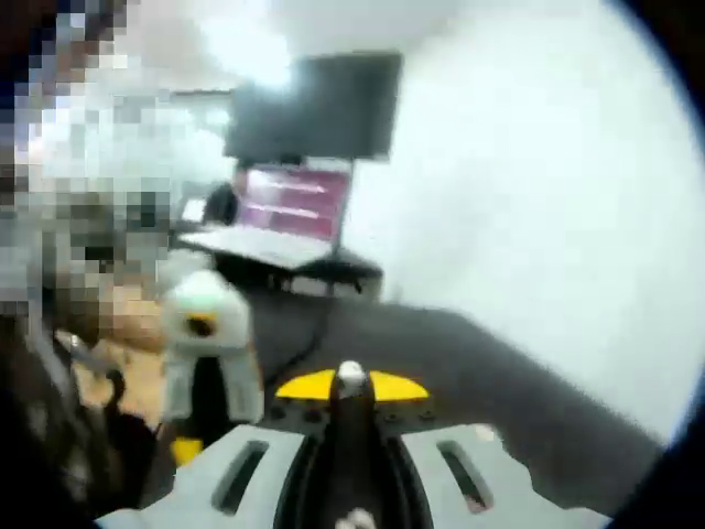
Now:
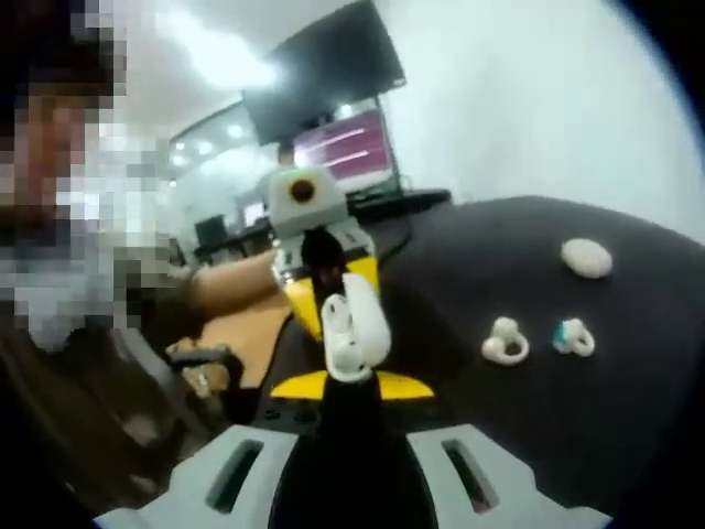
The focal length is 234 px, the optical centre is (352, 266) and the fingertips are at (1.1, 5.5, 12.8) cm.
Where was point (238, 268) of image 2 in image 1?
[134, 310]
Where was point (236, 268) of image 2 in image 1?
[132, 308]
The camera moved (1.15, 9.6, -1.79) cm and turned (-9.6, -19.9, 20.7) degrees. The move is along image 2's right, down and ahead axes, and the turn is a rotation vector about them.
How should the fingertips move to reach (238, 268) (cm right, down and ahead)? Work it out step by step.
Match in image 1: (134, 310)
Lens distortion: too large to triangulate
Estimated depth ≈ 31.3 cm
Right of the camera ≈ -16.6 cm
Down from the camera ≈ 0.3 cm
From the fingertips = (right, down, depth) - fingertips = (-16.6, 0.3, 31.3) - (1.1, 5.5, 12.8) = (-17.7, -5.2, 18.5) cm
Between the fingers? no
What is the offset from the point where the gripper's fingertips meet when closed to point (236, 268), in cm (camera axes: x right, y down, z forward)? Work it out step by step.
Match in image 1: (132, 308)
Lens distortion: too large to triangulate
Estimated depth ≈ 31.3 cm
Right of the camera ≈ -17.0 cm
Down from the camera ≈ 0.3 cm
From the fingertips = (right, down, depth) - fingertips = (-17.0, 0.3, 31.3) - (1.1, 5.5, 12.8) = (-18.1, -5.2, 18.5) cm
Between the fingers? no
